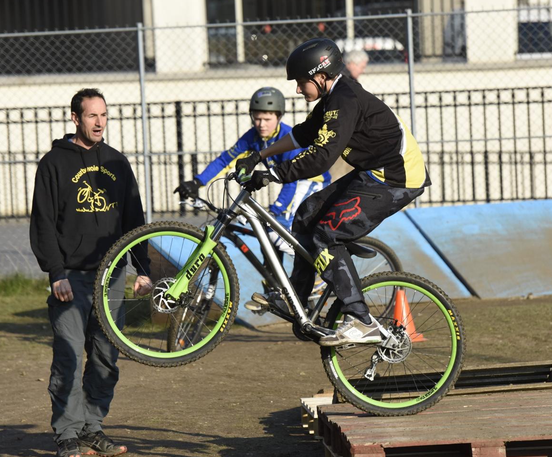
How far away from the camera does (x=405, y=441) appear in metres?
8.96

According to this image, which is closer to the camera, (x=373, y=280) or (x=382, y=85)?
(x=373, y=280)

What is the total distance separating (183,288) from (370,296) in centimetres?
125

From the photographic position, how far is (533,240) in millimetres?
20305

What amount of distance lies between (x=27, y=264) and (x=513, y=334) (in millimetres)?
8776

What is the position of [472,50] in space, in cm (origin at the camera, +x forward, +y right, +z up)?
(3311, 355, 322)

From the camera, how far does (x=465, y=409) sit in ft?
33.8

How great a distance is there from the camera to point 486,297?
19865 millimetres

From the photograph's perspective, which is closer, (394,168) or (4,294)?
(394,168)

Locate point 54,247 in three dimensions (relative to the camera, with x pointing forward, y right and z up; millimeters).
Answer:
(10325, -1247, -109)

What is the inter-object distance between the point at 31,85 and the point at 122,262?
2405cm

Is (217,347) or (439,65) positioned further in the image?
(439,65)

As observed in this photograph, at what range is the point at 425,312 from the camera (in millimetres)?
10463

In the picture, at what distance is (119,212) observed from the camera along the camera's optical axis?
1082cm

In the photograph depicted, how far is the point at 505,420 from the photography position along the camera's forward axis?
31.6 feet

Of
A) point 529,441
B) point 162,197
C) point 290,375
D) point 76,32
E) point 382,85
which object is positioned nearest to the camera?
point 529,441

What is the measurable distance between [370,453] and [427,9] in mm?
25941

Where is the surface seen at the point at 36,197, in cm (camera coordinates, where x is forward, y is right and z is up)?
(1040, -136, 17)

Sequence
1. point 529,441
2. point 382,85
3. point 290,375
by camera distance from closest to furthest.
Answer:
point 529,441, point 290,375, point 382,85

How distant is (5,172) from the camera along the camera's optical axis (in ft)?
104

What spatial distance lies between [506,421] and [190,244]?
2101 mm

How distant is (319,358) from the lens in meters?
15.8

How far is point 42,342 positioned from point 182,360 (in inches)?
322
